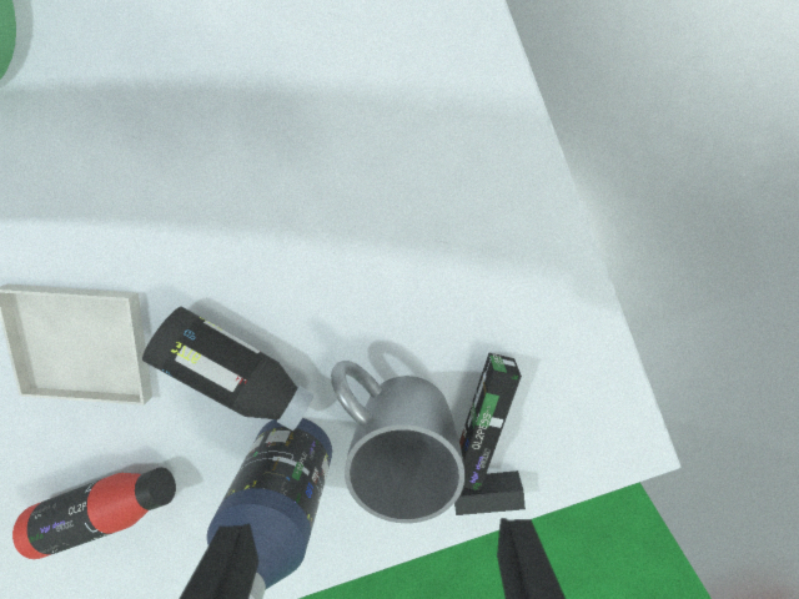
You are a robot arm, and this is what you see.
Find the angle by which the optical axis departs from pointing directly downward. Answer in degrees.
20
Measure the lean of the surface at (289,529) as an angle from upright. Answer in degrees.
34
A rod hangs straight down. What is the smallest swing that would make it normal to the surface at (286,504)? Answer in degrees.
90
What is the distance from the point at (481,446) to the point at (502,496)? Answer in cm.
5.3
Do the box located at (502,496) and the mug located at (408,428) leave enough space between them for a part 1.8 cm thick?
yep
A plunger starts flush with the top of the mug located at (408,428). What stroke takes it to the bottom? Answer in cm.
6.8
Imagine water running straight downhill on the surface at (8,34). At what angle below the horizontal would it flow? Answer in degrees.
90
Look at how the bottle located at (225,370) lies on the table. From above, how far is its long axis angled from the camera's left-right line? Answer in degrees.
33
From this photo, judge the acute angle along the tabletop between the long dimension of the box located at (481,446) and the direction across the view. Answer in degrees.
77
